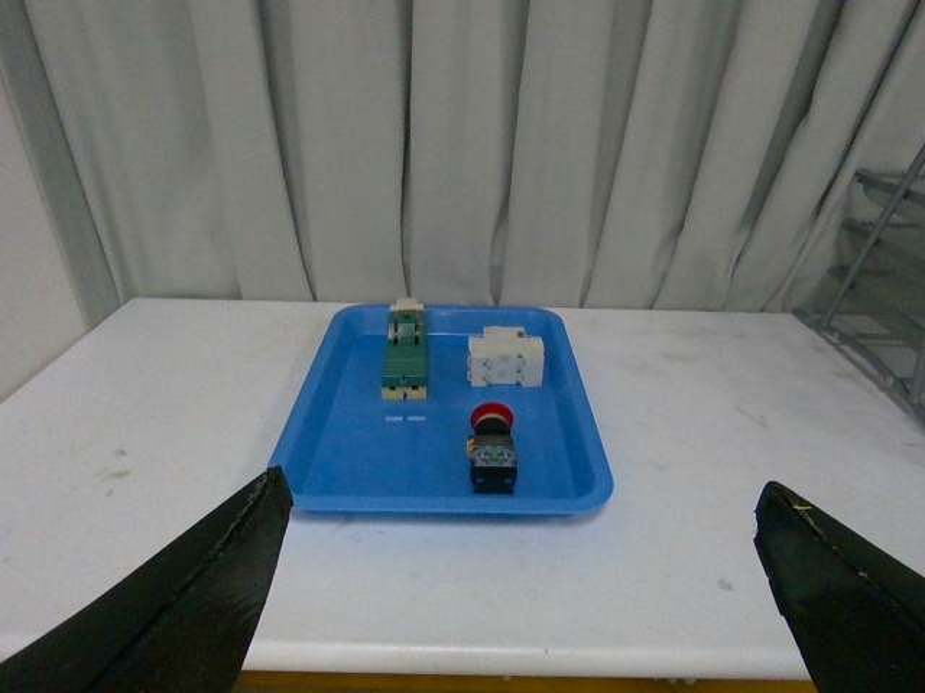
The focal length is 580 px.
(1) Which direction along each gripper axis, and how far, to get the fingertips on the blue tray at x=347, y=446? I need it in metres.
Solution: Left: 0.109 m; down: 0.257 m; forward: 0.325 m
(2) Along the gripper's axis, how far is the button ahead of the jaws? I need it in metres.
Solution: Around 0.287 m
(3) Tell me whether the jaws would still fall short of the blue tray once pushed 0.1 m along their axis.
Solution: Yes
